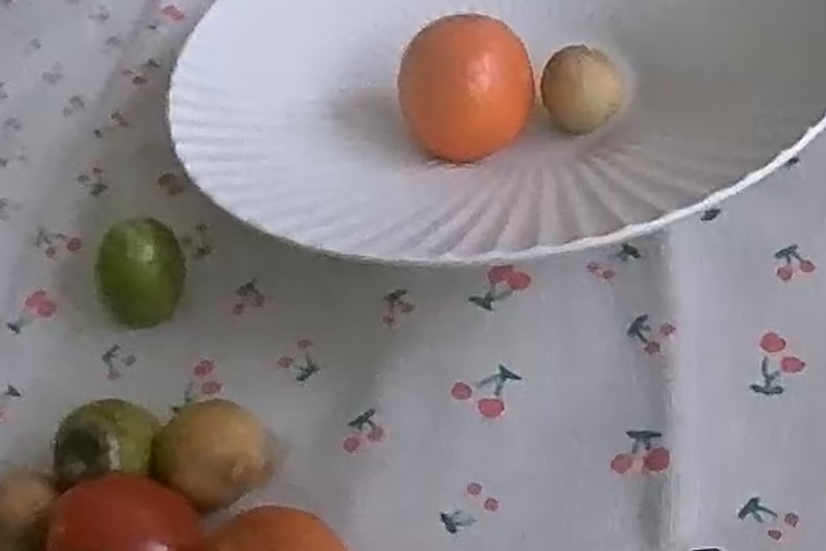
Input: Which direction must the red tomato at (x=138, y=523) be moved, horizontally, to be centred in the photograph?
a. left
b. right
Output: b
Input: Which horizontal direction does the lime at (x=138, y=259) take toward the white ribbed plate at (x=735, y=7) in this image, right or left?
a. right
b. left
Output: a
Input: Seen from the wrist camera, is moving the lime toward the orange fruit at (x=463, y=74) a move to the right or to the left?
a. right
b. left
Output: a
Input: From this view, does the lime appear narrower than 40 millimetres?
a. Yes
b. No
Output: a
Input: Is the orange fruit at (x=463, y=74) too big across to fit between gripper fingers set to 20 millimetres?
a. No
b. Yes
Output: b
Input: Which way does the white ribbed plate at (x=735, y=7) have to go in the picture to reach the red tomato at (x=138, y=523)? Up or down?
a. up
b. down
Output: b
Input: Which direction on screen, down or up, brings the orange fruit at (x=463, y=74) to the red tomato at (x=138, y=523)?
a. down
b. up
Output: a
